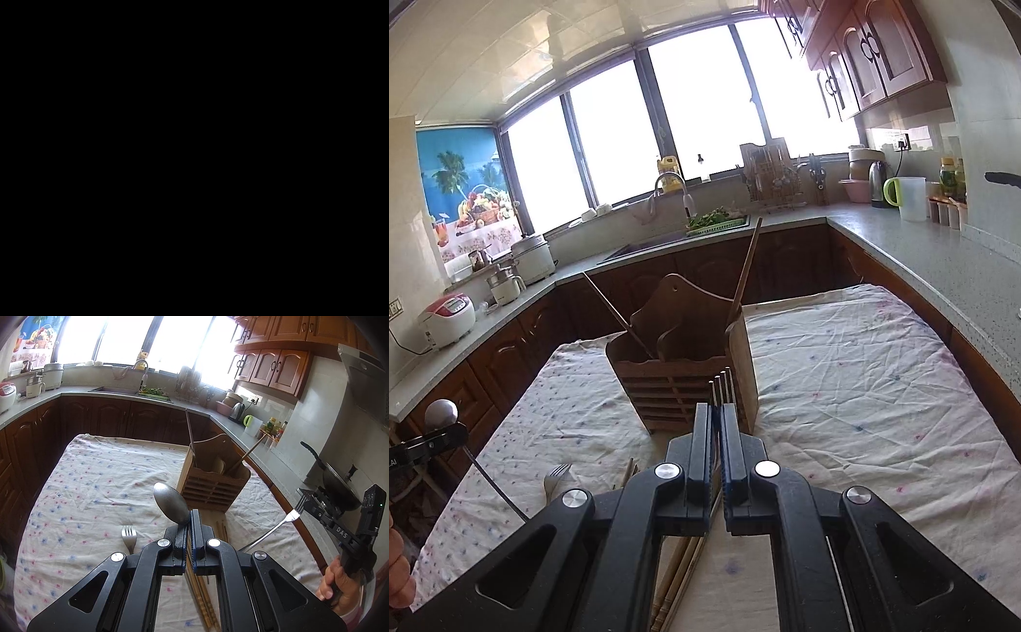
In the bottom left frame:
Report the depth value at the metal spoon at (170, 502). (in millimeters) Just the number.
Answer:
94
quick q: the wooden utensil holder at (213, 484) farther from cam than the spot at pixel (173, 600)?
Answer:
Yes
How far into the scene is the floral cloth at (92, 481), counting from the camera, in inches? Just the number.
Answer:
12.9
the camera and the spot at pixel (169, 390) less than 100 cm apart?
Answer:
No
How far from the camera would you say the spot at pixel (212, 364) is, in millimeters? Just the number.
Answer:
1596
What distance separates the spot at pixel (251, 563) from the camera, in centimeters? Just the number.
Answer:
6.1
